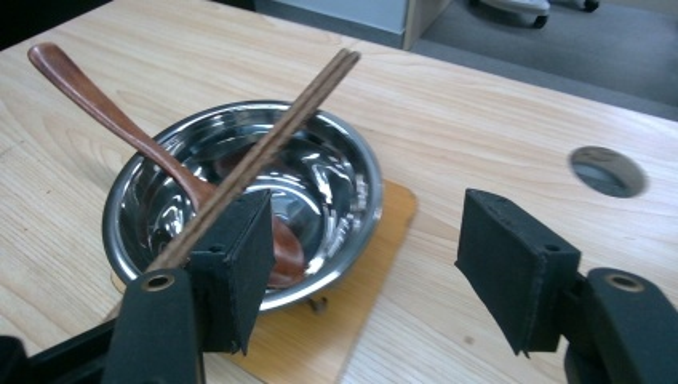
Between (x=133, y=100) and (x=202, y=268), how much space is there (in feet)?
0.963

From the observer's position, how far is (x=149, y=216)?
0.576 ft

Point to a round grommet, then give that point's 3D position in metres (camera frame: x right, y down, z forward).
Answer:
(608, 170), at (0.194, -0.016, 0.246)

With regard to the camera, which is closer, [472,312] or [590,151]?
[472,312]

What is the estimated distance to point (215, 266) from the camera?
6.7 centimetres

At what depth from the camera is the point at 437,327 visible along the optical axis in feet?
0.584

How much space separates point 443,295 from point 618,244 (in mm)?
116

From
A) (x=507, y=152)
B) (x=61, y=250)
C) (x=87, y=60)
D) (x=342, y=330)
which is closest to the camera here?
(x=342, y=330)

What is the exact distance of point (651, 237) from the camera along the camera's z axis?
21.0cm

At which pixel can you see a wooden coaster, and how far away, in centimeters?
[376, 256], 20.0 centimeters

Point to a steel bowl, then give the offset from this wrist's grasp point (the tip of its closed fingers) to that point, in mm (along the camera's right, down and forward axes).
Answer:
(336, 184), offset (-9, -13, 85)

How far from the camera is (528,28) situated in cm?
156.6

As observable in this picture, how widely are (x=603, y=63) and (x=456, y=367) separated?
170.2cm

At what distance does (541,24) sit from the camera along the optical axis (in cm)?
156.0

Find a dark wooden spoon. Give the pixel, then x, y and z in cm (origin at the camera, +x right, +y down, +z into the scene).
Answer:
(103, 112), at (-12.5, -4.3, 18.4)

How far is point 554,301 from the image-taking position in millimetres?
69

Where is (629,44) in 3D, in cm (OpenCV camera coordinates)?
(125.0, -63.6, 147.4)

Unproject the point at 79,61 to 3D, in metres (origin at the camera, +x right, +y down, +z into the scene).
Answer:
(-0.255, -0.129, 0.339)

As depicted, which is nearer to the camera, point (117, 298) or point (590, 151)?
point (117, 298)

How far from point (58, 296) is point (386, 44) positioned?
148.2 centimetres

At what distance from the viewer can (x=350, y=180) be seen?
0.188m
